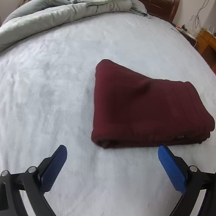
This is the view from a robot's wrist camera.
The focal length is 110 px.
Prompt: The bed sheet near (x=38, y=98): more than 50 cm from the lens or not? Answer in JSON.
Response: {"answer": false}

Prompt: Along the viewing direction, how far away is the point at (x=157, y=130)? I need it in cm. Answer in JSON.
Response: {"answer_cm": 16.2}

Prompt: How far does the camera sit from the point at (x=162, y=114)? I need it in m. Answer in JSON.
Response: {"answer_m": 0.199}

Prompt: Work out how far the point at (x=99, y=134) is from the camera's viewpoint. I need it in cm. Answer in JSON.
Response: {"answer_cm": 15.4}

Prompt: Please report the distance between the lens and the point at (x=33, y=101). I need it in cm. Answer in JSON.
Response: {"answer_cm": 22.2}

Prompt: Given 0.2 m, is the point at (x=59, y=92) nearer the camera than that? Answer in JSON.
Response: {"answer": false}

